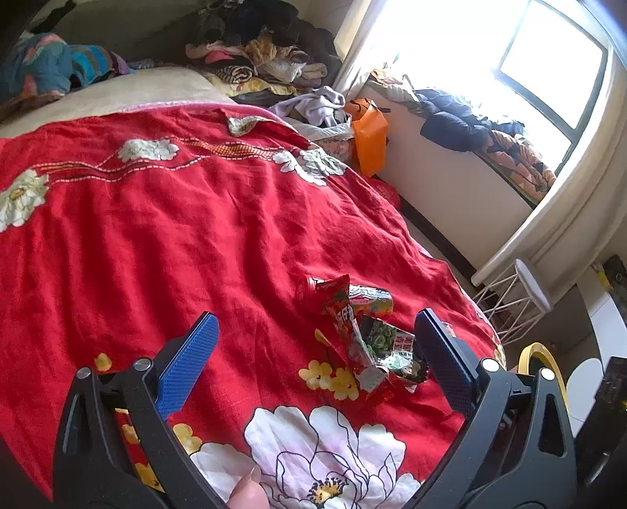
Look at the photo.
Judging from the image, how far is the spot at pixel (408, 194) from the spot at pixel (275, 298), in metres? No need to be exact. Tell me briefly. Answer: Just about 1.50 m.
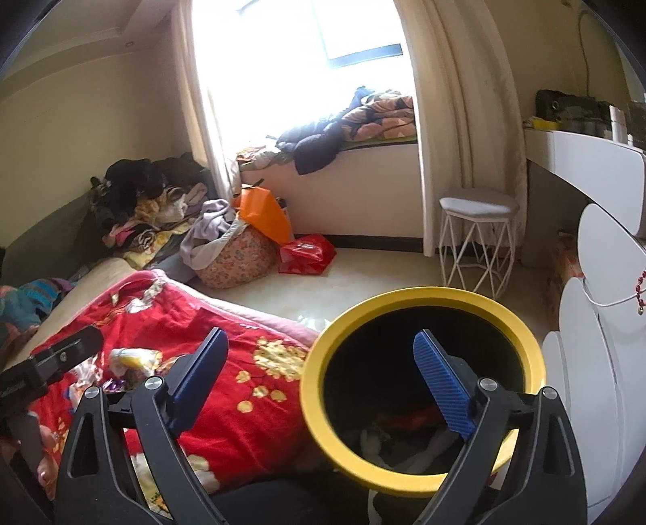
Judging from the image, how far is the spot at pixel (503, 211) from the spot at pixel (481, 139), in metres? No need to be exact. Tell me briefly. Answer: Just about 0.40 m.
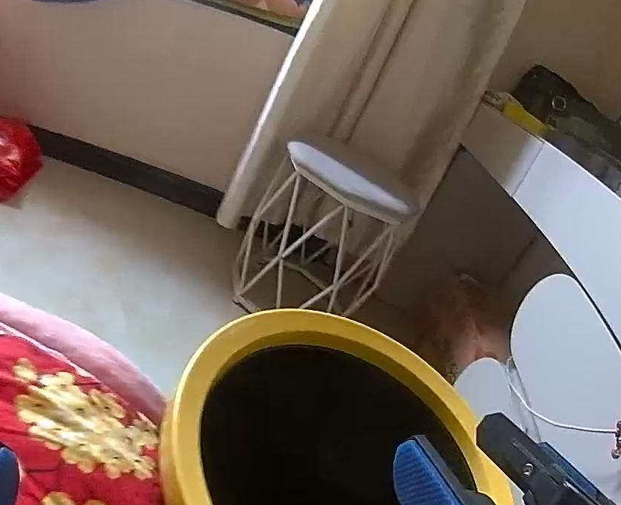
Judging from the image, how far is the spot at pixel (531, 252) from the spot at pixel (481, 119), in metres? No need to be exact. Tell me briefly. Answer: Just about 0.46 m.
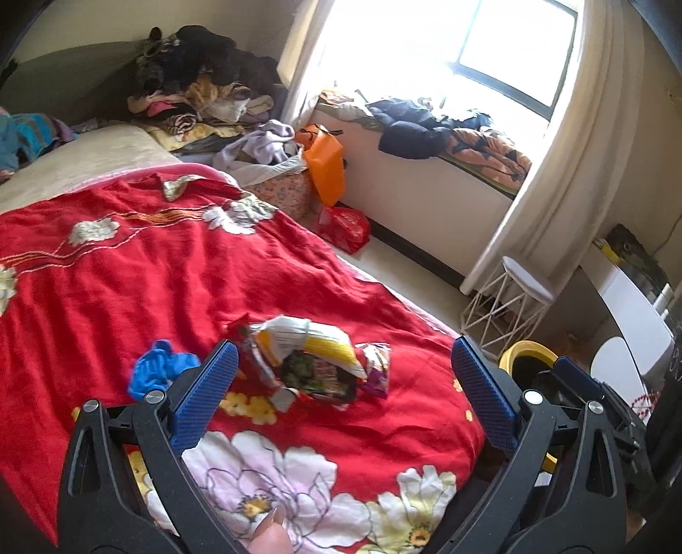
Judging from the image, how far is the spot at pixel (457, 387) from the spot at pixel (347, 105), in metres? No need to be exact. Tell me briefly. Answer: Just about 1.66 m.
